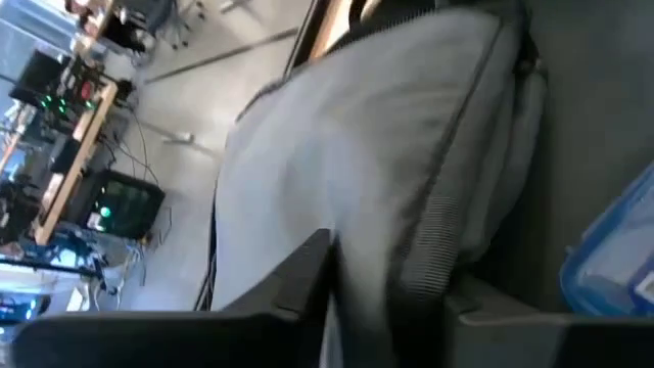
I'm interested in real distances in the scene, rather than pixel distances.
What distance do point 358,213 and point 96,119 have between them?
307.3 cm

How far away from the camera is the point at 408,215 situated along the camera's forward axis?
3.23 inches

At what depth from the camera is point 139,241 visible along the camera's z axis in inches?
113.60

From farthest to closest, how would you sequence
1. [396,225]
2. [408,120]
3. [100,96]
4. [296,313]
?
[100,96], [408,120], [396,225], [296,313]

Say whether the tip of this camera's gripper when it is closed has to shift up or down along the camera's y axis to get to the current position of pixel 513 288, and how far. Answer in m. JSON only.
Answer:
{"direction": "down", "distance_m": 0.031}

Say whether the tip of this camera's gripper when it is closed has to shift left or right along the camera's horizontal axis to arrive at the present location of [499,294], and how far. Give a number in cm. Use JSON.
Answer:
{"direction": "right", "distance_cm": 2.3}

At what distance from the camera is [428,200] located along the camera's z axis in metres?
0.09

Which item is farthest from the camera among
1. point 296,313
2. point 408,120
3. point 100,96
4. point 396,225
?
point 100,96

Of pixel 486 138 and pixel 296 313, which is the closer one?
pixel 296 313

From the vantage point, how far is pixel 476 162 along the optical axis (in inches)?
3.81

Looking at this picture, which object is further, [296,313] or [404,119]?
[404,119]

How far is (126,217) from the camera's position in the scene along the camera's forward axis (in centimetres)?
278.5

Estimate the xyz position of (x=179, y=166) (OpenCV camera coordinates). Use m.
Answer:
(-1.350, -0.186, 2.967)

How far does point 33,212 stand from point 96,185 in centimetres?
53.7

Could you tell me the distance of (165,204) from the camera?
9.545 ft

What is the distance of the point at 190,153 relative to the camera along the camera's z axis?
290.6 centimetres

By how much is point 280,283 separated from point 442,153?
5.8 cm

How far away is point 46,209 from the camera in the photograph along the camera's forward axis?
2.53 meters

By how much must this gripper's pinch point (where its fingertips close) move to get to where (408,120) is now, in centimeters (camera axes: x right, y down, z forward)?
(1.6, -4.1, 0.0)

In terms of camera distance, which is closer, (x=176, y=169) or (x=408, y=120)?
(x=408, y=120)

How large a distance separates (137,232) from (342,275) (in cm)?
325.9

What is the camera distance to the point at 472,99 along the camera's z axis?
0.350 ft

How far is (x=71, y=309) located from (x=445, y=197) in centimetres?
411.8

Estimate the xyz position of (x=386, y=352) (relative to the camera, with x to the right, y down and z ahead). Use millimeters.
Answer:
(13, 38, 77)

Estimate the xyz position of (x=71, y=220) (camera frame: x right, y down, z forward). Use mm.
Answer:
(-2010, 260, 2545)

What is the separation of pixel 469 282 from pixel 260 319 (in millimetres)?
50

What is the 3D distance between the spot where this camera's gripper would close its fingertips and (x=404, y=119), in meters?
0.04
